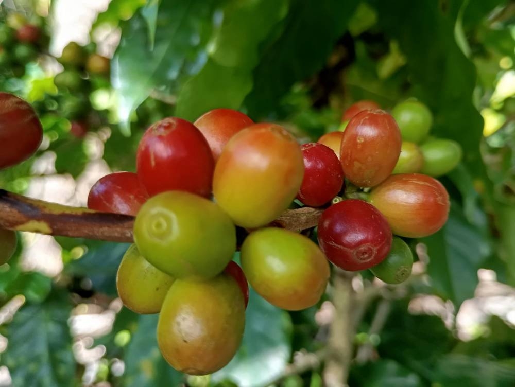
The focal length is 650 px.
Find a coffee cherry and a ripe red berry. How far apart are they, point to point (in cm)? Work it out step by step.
Coffee cherry: at (258, 175), depth ~ 9.7 cm
Ripe red berry: at (412, 204), depth ~ 11.8 cm
Gap in the image plane ~ 2.9 cm
Depth gap = 11.8 - 9.7 = 2.1 cm
Straight-line distance = sqrt(gap in the image plane**2 + depth gap**2) = sqrt(2.9**2 + 2.1**2) = 3.6 cm
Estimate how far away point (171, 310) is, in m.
0.098
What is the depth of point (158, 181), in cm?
10.1
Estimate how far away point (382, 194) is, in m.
0.123
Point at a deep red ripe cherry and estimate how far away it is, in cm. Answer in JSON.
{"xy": [175, 159], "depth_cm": 9.9}
